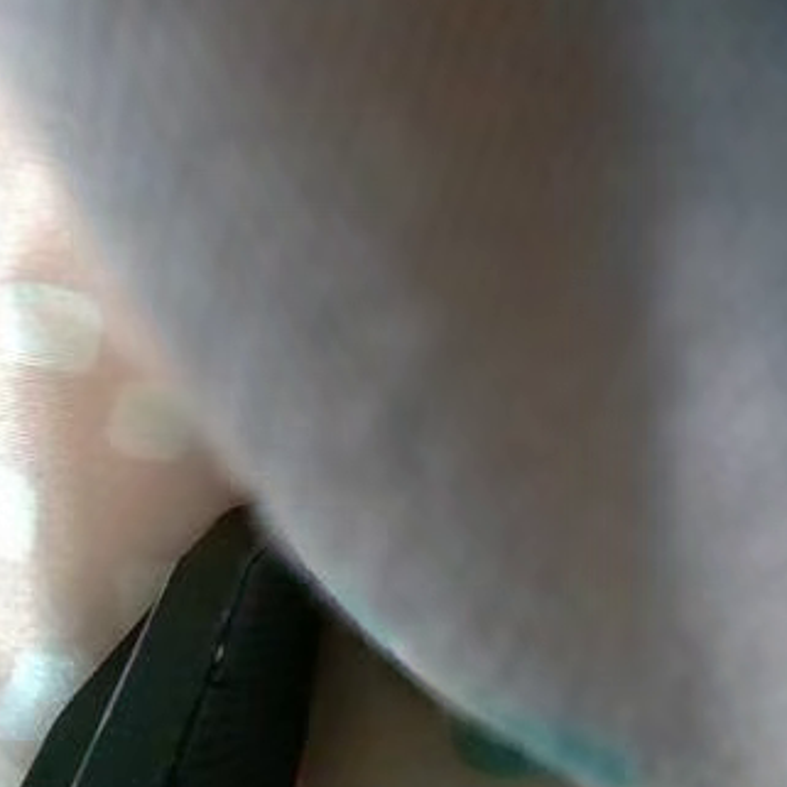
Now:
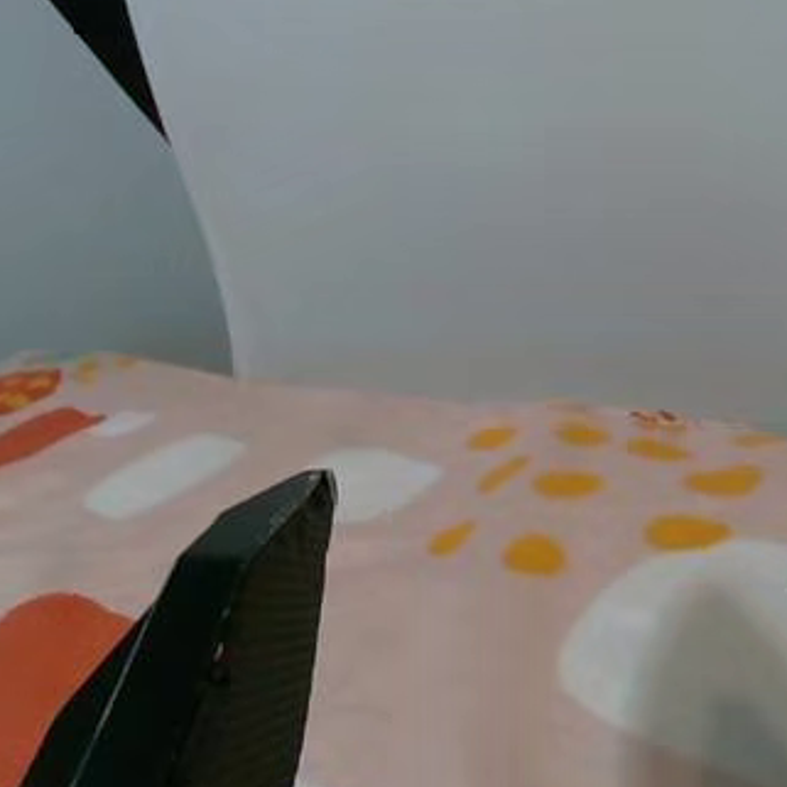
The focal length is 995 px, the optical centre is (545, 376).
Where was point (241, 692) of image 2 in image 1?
on the gripper
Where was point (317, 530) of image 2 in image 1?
on the gripper
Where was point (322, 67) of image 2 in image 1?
out of view
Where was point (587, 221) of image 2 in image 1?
out of view
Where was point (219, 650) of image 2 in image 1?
on the gripper
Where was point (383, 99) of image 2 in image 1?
out of view
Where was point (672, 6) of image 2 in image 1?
out of view
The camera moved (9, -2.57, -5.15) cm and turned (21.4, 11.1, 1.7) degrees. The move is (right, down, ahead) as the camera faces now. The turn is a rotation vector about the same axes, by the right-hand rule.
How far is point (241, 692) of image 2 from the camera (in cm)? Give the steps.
Match in image 1: it moves with the camera, so can't triangulate
Depth by eye: about 8.1 cm
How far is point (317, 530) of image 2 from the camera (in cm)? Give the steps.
Match in image 1: it moves with the camera, so can't triangulate
Depth by eye: about 10.6 cm
